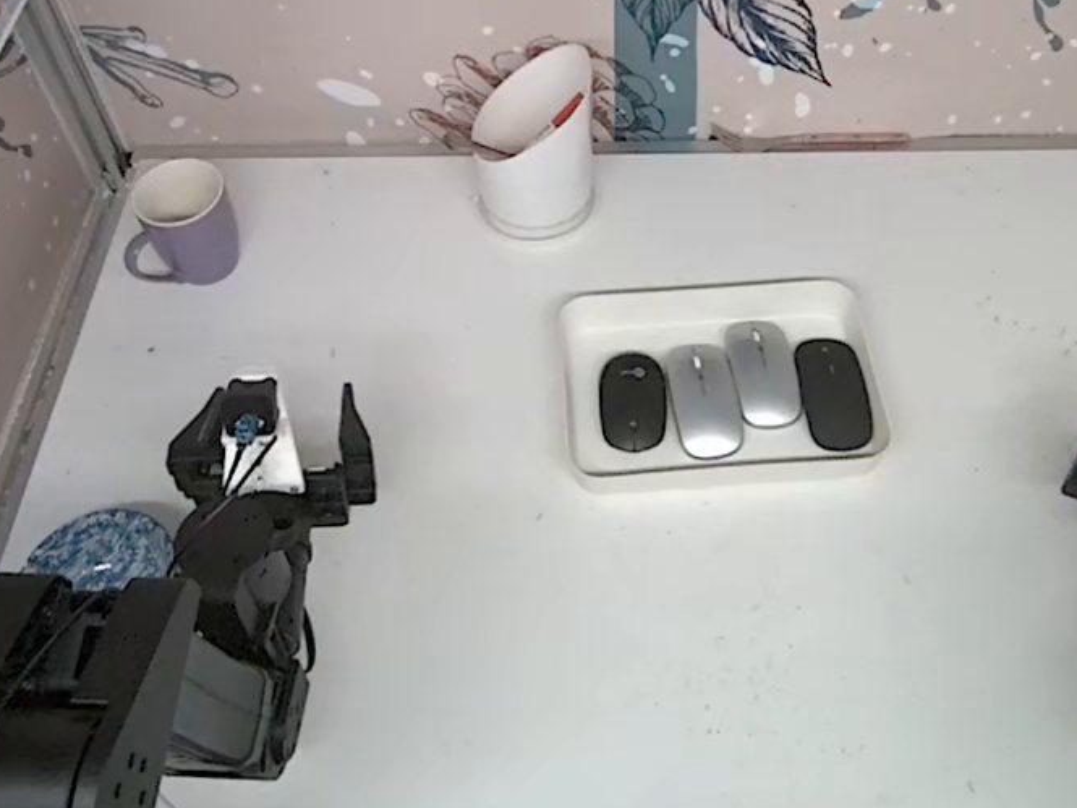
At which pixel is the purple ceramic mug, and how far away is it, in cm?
(187, 224), 103.6 cm
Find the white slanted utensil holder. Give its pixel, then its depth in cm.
(535, 143), 105.5 cm
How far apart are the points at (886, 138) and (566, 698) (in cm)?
67.7
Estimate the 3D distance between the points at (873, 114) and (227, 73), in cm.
67.5
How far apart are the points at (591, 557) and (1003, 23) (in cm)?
67.2
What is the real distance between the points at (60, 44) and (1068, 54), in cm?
100.4
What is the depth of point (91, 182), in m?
1.258
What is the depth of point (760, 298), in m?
1.074
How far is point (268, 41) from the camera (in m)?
1.169
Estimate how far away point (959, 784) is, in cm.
82.8
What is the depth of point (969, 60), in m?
1.216
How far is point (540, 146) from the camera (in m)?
1.051
